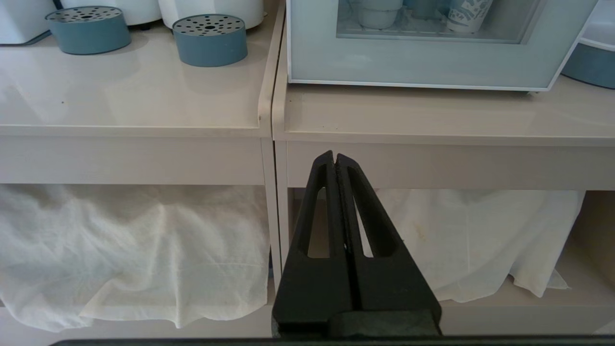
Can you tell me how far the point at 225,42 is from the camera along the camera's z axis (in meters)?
0.50

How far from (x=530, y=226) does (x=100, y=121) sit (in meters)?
0.79

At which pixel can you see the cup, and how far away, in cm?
(377, 15), 48.8 cm

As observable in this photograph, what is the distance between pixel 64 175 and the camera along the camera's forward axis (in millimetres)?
438

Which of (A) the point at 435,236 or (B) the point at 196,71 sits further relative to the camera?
(A) the point at 435,236

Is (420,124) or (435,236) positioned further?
(435,236)

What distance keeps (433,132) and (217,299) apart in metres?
0.59

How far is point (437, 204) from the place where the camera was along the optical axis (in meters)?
0.63

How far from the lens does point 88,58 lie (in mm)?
531

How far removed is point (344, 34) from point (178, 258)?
561 millimetres

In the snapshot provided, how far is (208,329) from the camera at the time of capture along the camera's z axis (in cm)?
75.5

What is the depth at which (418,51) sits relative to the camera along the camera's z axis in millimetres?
416

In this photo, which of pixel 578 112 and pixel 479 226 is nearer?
pixel 578 112

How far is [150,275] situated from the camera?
0.70m

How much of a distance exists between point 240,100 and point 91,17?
35.1 cm

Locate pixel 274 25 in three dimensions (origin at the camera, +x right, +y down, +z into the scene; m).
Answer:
(-0.066, -0.318, 0.651)

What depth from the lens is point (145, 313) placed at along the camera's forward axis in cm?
71.6

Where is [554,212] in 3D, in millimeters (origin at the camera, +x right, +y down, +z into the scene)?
(506, 71, 626)
